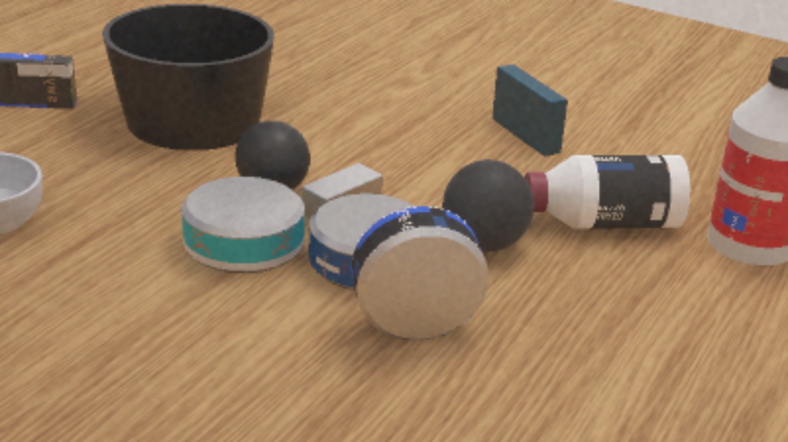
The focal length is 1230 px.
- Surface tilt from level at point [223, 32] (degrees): 81
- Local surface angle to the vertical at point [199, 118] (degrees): 10
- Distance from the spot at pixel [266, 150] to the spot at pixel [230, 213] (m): 0.080
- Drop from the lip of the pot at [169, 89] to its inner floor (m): 0.073
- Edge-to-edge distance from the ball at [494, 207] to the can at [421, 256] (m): 0.058
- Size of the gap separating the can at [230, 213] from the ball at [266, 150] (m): 0.014
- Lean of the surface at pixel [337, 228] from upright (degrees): 89
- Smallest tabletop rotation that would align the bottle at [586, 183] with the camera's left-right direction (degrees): 6
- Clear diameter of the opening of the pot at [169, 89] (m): 0.126
